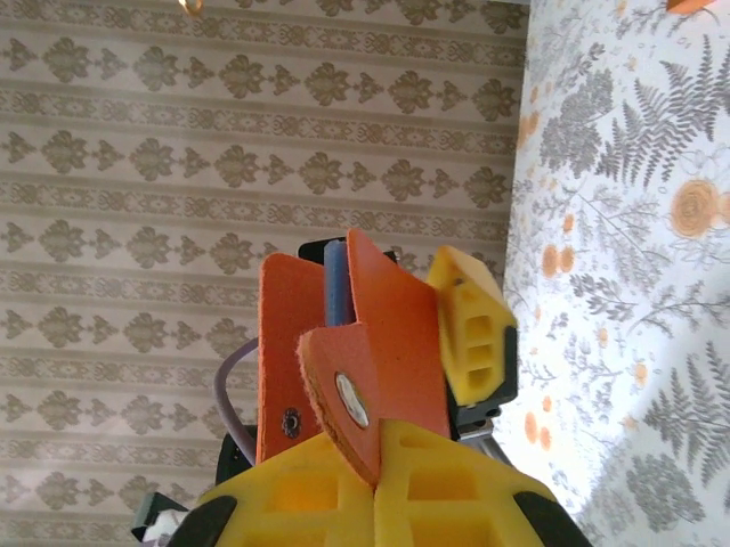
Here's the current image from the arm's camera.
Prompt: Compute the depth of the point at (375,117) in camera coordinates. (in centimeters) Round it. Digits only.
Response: 72

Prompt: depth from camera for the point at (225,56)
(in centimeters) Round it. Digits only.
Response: 70

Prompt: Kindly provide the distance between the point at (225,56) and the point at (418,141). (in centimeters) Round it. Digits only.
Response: 33

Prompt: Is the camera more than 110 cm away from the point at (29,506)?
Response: no

